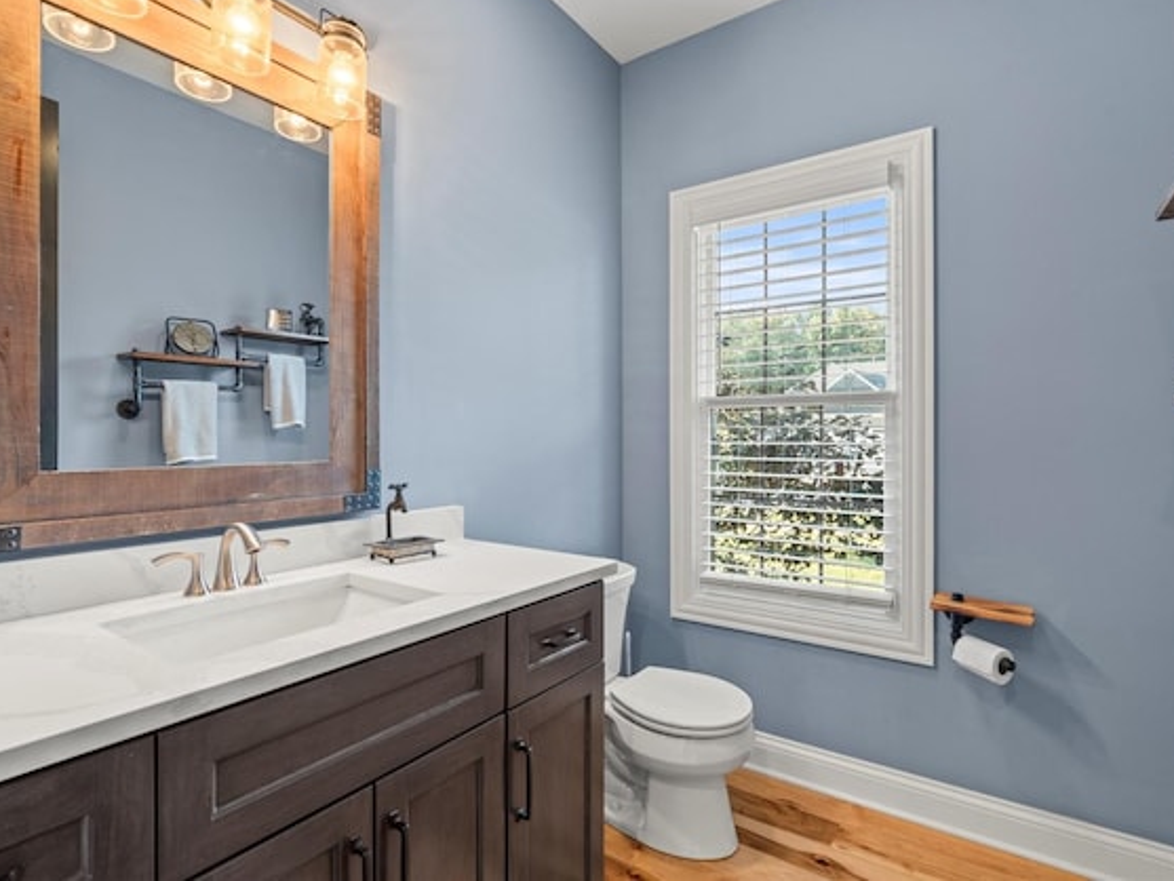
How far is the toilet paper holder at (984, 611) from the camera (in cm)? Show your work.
Edges: (930, 605), (1035, 624)
Real span ≈ 31.9 cm
Apparent span = √((1035 − 930)² + (624 − 605)²) = 107 px
Focal length ≈ 630 px
Depth = focal length × real span ÷ apparent span = 630 × 31.9 ÷ 107 = 187.8 cm
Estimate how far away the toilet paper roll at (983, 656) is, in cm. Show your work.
Edges: (953, 644), (1015, 673)
Real span ≈ 19.5 cm
Apparent span = √((1015 − 953)² + (673 − 644)²) = 68 px
Depth = focal length × real span ÷ apparent span = 630 × 19.5 ÷ 68 = 180.7 cm
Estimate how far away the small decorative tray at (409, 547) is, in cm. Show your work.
Edges: (368, 552), (441, 541)
Real span ≈ 17.5 cm
Apparent span = √((441 − 368)² + (552 − 541)²) = 74 px
Depth = focal length × real span ÷ apparent span = 630 × 17.5 ÷ 74 = 149.0 cm
